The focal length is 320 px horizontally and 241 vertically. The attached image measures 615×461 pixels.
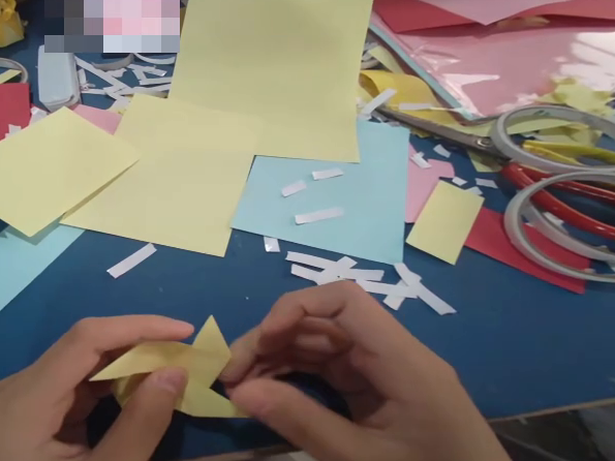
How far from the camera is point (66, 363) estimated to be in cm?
8.9

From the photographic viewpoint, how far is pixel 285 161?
242mm

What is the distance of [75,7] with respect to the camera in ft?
0.775

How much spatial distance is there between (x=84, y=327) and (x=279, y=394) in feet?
0.228

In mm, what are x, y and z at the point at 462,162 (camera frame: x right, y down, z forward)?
(105, -67, 292)

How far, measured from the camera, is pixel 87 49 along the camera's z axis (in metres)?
0.242

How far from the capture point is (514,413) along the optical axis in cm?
21.3

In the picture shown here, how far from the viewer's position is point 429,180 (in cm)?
27.2

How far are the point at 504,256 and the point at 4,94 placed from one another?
38.3 centimetres

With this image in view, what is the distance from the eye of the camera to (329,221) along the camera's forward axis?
0.752 feet

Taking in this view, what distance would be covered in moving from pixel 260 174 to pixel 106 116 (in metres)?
0.131

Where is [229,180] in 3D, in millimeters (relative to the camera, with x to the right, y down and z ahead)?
(-52, -46, 221)

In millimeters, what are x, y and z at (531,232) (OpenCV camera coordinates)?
(135, 0, 279)

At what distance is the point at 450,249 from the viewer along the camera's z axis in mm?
246

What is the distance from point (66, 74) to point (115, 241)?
0.183 metres

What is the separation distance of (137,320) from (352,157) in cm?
21.3

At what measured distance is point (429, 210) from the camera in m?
0.258

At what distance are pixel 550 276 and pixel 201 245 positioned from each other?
207mm
